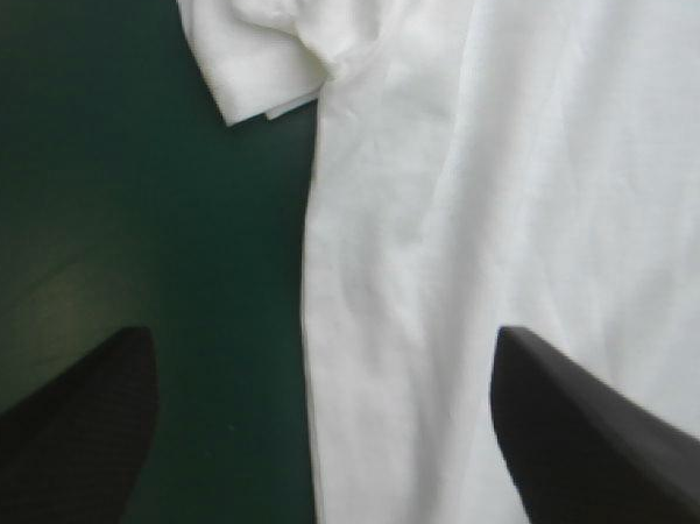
From the gripper, is the T-shirt seen at x=507, y=175 toward the left or right edge of the image?
Answer:
right
Assess: does a 8.2 in forward motion of the gripper leave the fingertips short of the sleeve seen at x=259, y=70?
Answer:
no
With the gripper fixed, is moving the sleeve seen at x=259, y=70 to the right what it would take to align them?
Answer:
yes
Which way in the image, up or down, should the robot move the T-shirt seen at x=507, y=175 to put it at the sleeve seen at x=259, y=70?
Answer:
up
